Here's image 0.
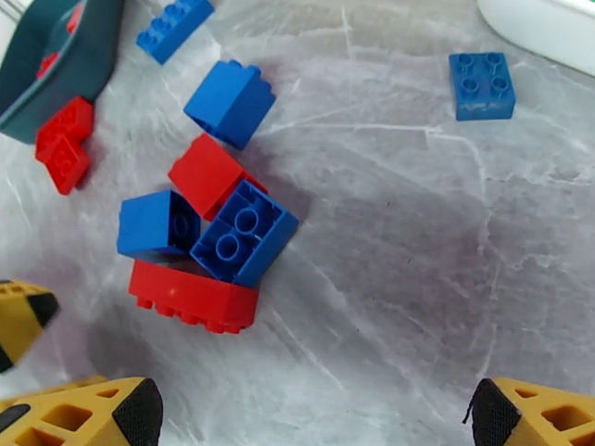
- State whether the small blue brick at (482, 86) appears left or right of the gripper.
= right
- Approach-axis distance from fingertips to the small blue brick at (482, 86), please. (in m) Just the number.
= 0.127
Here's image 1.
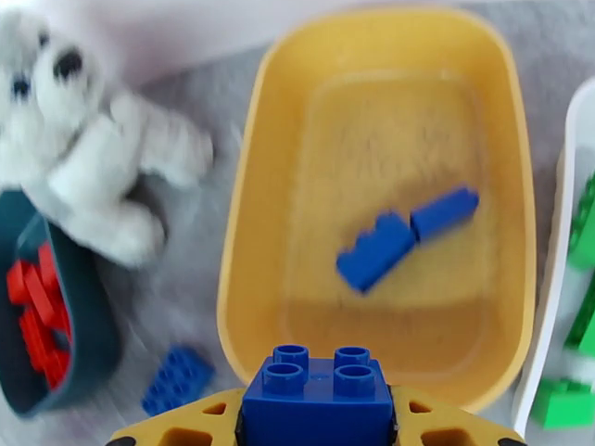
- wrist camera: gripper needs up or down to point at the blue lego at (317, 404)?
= up
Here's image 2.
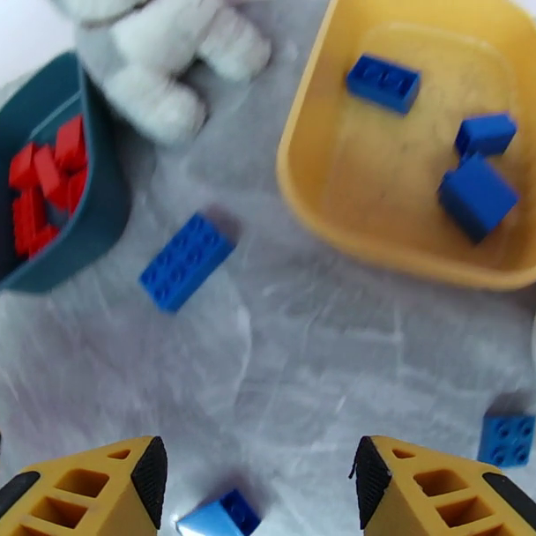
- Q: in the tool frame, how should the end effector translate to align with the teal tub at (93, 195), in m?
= left 0.113, up 0.024
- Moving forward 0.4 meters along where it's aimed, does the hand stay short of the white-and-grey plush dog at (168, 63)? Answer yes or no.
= no
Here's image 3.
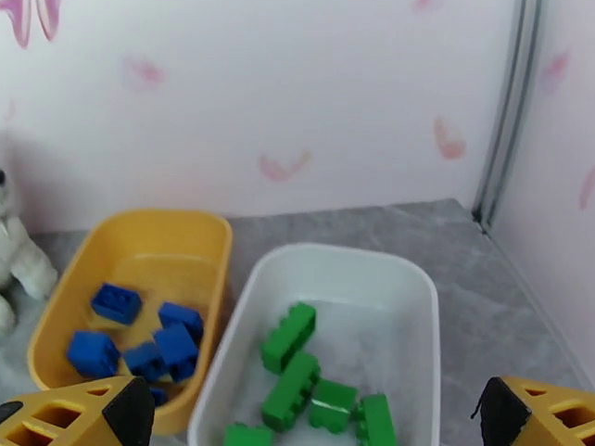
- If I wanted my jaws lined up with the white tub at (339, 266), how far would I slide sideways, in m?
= right 0.024
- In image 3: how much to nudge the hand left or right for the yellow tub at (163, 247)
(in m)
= left 0.175
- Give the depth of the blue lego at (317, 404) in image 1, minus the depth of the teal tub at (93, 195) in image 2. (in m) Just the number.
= -0.162
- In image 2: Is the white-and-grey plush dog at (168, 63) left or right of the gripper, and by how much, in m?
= left 0.068
